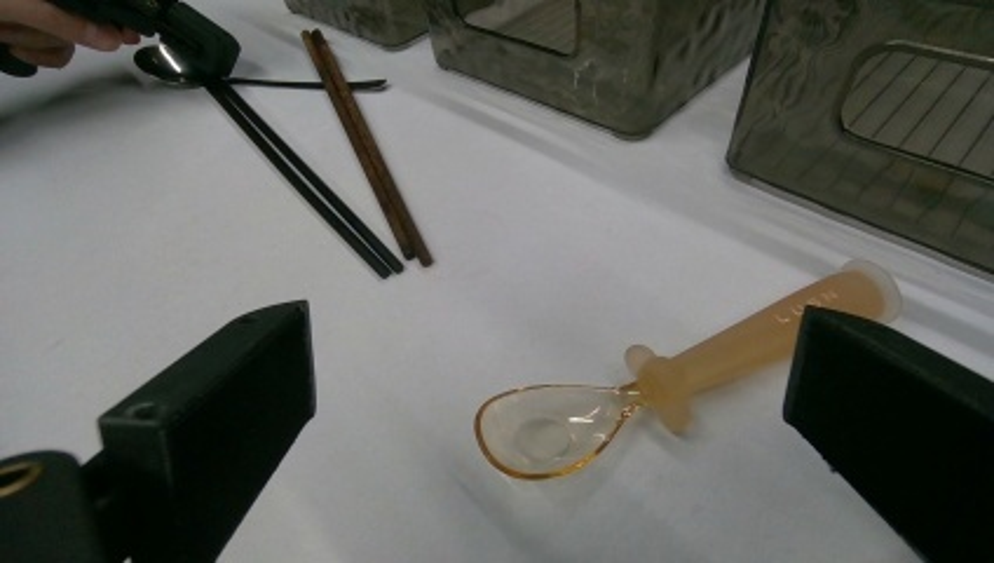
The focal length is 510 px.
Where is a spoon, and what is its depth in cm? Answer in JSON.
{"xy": [547, 428], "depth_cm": 14.6}
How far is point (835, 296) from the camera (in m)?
0.149
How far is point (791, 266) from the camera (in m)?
0.174
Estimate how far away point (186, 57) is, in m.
0.317
